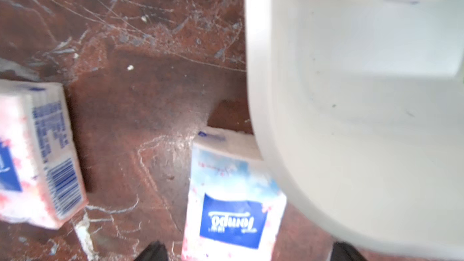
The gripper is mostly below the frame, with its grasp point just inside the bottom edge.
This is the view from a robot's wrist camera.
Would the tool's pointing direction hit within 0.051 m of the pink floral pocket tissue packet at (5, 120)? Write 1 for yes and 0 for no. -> 0
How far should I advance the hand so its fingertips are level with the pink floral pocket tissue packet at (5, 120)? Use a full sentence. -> The approach depth from the fingertips to the pink floral pocket tissue packet at (5, 120) is about 30 mm.
